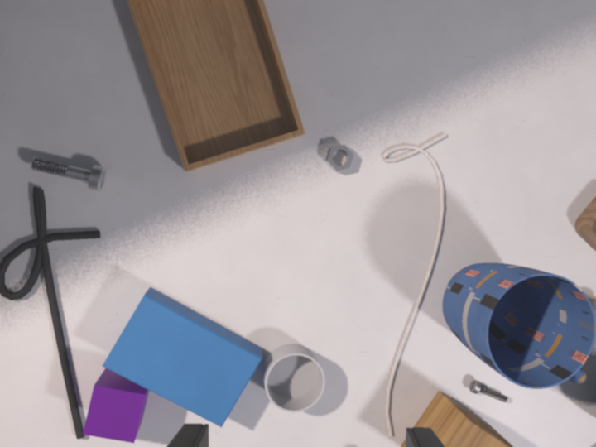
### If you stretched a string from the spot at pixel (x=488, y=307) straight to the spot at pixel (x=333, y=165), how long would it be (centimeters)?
15.9 cm

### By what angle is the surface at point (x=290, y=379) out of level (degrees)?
0 degrees

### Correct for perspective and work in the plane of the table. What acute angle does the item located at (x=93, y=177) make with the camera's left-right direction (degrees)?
13 degrees

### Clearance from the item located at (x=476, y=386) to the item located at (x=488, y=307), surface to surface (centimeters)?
3.0 cm

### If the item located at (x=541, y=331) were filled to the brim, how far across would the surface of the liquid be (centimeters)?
7.9 cm

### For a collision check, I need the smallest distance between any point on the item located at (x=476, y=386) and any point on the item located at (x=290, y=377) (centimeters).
13.3 cm

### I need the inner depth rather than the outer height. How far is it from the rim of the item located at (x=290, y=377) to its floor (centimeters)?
2.4 cm

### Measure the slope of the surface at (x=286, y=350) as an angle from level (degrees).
89 degrees

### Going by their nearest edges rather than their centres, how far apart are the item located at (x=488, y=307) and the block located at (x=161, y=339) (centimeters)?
15.4 cm

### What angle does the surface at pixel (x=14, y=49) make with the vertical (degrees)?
90 degrees

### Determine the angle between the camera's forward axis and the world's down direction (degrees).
8 degrees

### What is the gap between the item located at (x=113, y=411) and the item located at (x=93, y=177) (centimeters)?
14.1 cm

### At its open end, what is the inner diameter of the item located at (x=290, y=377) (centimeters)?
4.4 cm

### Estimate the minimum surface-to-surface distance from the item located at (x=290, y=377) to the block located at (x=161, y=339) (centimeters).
1.0 cm

